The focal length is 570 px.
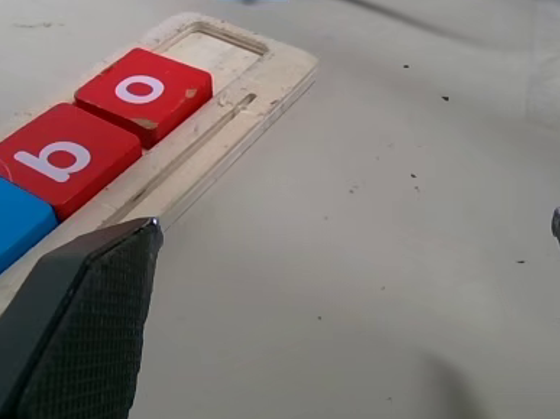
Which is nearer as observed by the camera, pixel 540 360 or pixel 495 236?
pixel 540 360

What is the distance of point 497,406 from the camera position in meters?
0.121

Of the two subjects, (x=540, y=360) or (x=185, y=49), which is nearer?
(x=540, y=360)

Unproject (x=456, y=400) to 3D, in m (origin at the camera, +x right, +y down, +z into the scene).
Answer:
(0.038, 0.042, 0.122)

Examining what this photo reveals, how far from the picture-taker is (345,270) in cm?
14.5

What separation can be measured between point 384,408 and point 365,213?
0.186 ft

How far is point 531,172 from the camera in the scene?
0.174 meters

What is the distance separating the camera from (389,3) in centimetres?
24.2

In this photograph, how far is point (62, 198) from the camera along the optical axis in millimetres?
145

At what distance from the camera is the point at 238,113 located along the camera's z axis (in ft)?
0.594

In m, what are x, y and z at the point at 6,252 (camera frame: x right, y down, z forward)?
(-0.063, 0.010, 0.134)

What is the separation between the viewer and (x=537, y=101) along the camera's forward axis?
0.201 metres

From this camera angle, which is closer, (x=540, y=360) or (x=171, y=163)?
(x=540, y=360)

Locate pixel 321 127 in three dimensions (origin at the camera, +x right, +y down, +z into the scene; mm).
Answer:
(14, -26, 184)

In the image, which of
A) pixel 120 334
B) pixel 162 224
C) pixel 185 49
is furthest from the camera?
pixel 185 49

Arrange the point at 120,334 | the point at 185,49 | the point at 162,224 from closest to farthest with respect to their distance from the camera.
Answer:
the point at 120,334, the point at 162,224, the point at 185,49

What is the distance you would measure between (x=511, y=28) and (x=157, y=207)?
6.85 inches

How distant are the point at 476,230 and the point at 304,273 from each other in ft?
0.167

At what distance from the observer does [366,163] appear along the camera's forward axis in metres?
0.173

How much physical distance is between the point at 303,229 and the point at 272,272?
17 millimetres

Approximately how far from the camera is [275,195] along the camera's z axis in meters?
0.164

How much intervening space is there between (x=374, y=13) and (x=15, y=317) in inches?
8.02
